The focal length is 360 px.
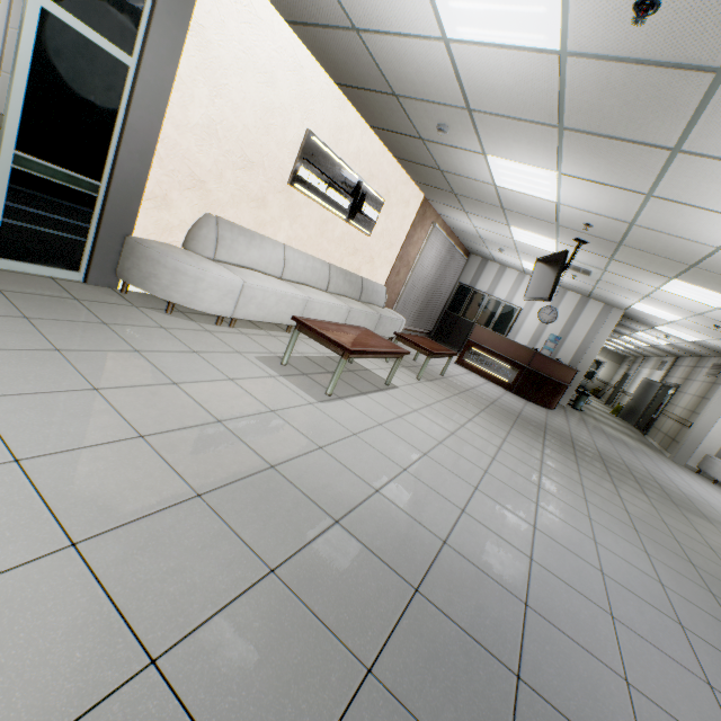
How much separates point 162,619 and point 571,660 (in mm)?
1831

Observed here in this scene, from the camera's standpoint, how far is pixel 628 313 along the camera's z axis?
35.4ft

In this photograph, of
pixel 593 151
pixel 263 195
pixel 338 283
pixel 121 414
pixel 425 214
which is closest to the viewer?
pixel 121 414

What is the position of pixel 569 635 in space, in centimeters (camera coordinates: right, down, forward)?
(108, 142, 186)

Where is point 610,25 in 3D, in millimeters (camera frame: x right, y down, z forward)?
(1613, -2166, 2330)

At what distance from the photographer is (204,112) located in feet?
12.2

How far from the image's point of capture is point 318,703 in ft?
3.66

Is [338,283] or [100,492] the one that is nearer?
[100,492]

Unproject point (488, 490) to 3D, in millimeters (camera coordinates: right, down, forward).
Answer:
(1098, 1117, 3096)

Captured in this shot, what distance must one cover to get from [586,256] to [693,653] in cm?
682

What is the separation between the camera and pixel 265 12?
3.75 metres

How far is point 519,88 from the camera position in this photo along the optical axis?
329 centimetres

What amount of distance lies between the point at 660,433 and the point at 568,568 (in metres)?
12.9

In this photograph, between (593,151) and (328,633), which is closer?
(328,633)

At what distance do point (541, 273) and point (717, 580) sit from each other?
5081 millimetres

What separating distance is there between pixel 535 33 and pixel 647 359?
854 inches

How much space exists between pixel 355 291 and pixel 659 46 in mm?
5348

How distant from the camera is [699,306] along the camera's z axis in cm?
716

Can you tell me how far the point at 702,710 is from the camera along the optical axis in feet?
5.82

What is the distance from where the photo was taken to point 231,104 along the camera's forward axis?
3908 millimetres

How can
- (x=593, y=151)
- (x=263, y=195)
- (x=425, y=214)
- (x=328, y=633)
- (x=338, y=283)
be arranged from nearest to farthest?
(x=328, y=633)
(x=593, y=151)
(x=263, y=195)
(x=338, y=283)
(x=425, y=214)

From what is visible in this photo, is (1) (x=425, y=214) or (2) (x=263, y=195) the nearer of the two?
(2) (x=263, y=195)

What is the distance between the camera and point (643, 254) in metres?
5.78
